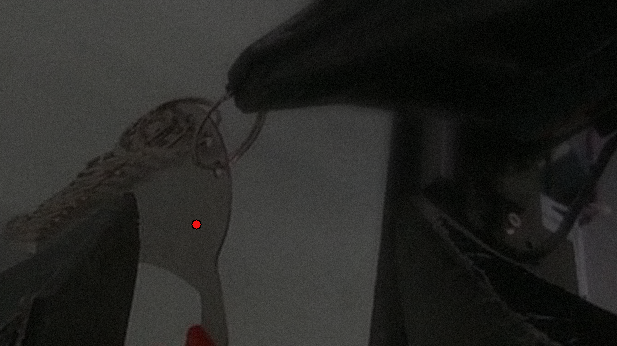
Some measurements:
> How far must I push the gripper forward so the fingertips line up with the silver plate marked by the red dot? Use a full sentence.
Moving straight along its axis, the tool tip reaches the level of the silver plate marked by the red dot after 18 millimeters.
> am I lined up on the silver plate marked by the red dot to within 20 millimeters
no
